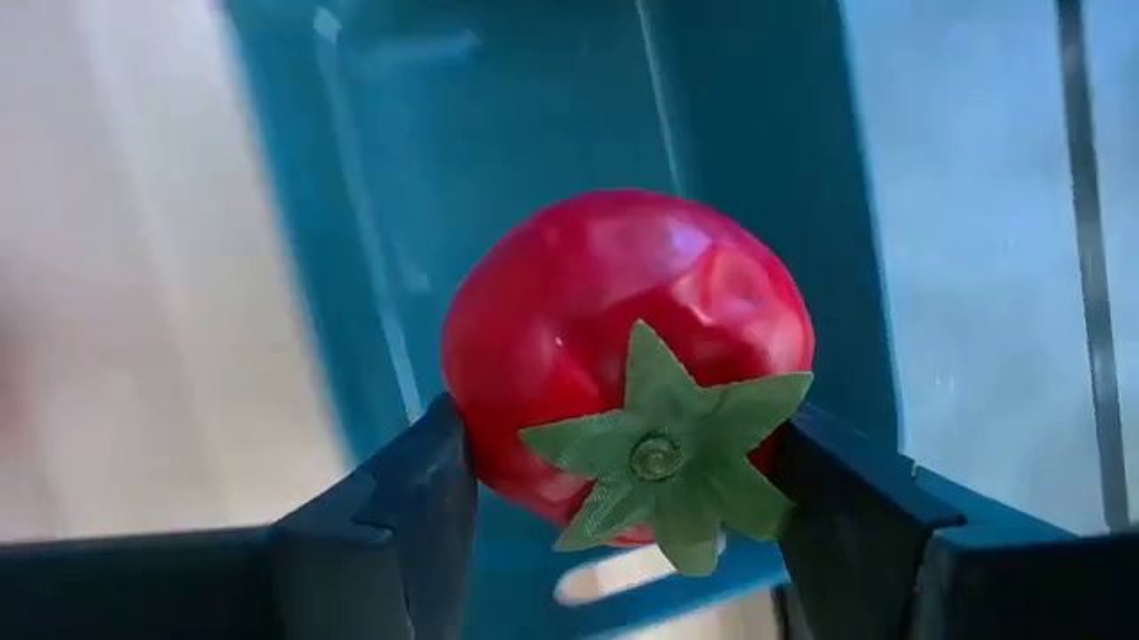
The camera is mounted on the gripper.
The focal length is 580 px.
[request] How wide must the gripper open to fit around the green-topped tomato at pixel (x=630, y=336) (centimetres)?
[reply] 5.4 cm
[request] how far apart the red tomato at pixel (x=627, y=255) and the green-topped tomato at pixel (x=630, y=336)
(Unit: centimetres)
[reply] 1.2 cm
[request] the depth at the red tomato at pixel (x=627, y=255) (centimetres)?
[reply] 8.3 cm
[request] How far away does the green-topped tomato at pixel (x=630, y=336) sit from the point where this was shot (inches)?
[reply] 3.2 in
